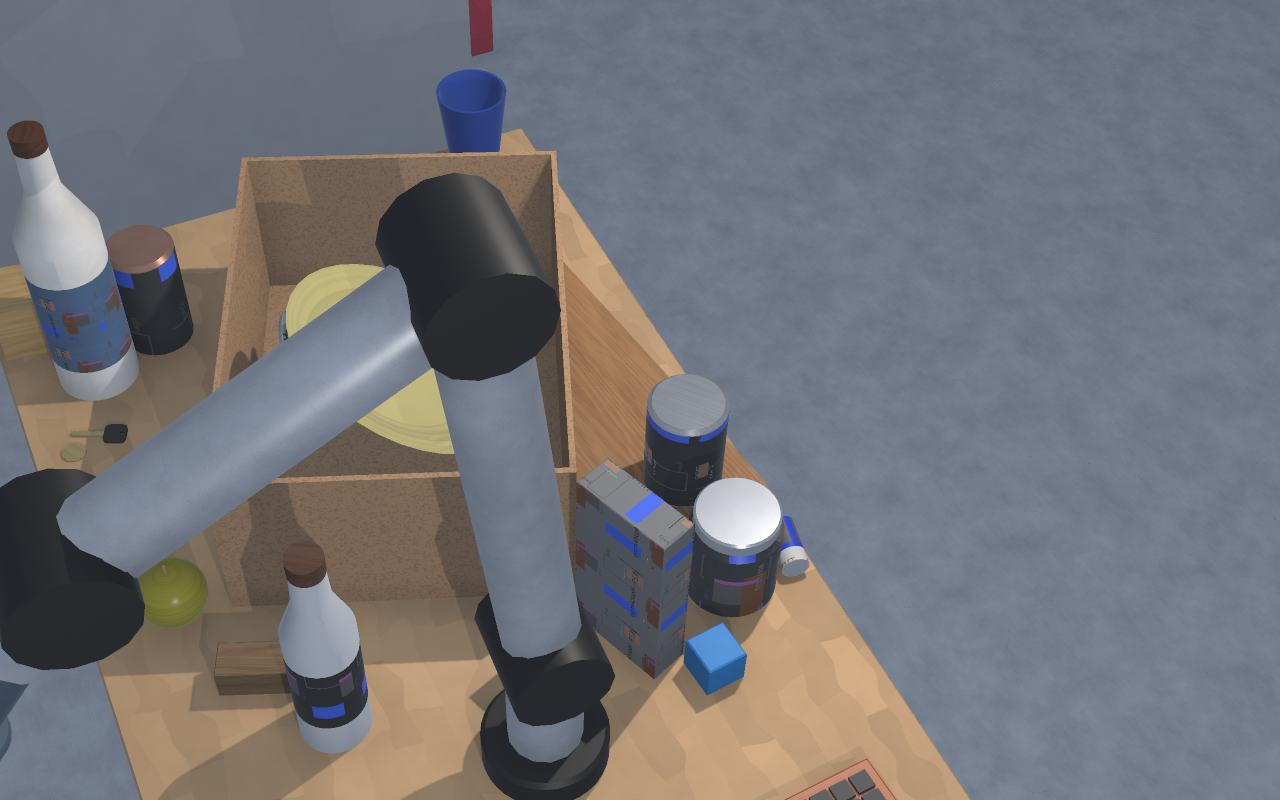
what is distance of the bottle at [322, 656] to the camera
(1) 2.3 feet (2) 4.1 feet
2
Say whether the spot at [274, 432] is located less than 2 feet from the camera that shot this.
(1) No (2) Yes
1
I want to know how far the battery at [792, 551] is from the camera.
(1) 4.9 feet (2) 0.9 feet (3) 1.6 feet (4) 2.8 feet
1
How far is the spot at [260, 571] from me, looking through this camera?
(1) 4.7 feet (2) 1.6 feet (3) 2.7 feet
1
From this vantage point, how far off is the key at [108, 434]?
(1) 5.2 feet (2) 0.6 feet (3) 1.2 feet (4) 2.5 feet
1
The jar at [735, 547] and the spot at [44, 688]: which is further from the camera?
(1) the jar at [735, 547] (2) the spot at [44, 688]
2
